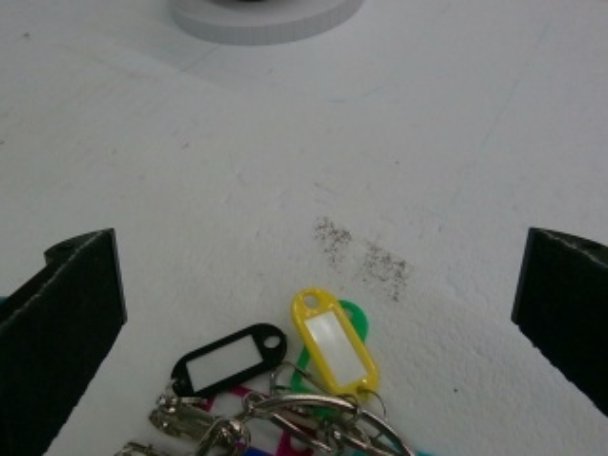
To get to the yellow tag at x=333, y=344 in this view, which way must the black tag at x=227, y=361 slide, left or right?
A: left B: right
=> B
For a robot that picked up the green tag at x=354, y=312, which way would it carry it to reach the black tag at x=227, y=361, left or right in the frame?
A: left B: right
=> A
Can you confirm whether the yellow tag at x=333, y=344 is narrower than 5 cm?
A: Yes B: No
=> A
